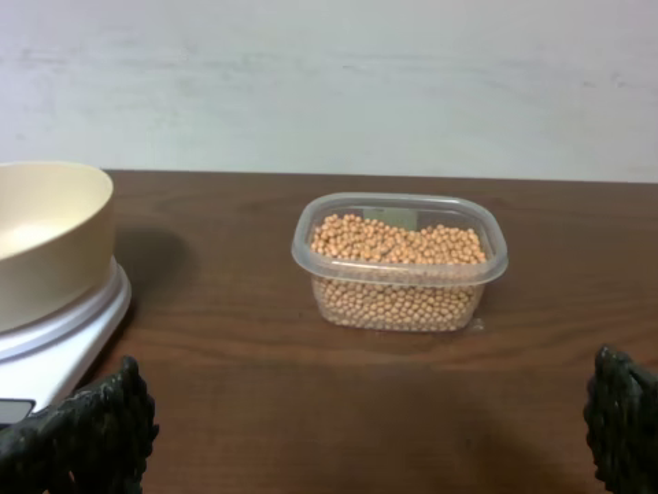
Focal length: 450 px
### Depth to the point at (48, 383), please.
29.2 cm

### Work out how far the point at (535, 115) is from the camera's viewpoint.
56.0 cm

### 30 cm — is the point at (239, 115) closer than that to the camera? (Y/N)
N

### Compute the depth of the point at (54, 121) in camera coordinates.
60.5 cm

